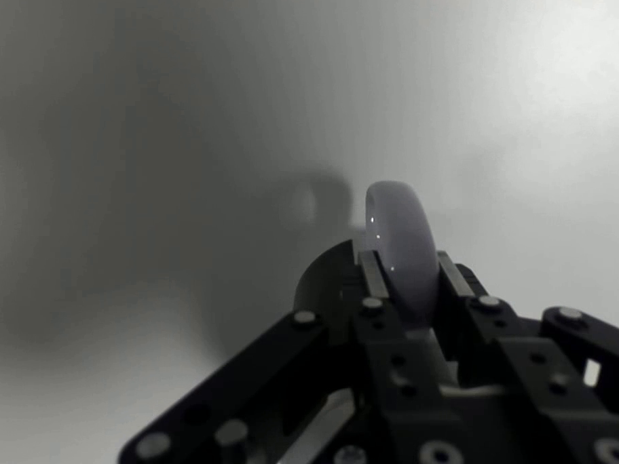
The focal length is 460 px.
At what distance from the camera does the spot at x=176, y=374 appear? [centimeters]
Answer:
The depth is 28.9 cm.
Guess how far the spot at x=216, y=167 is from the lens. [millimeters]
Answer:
Depth: 245 mm.
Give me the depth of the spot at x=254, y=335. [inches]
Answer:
Approximately 10.9 in.
